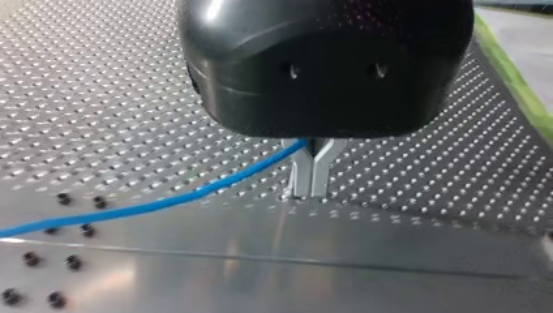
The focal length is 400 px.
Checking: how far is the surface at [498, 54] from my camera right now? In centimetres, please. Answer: 68.8 cm.
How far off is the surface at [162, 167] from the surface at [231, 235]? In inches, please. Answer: ~4.1 in
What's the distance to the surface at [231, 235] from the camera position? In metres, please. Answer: Maybe 0.336 m.
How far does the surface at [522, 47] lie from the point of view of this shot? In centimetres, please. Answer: The depth is 73.4 cm.
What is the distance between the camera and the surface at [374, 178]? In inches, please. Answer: It's roughly 16.4 in from the lens.
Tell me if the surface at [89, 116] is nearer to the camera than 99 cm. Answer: yes
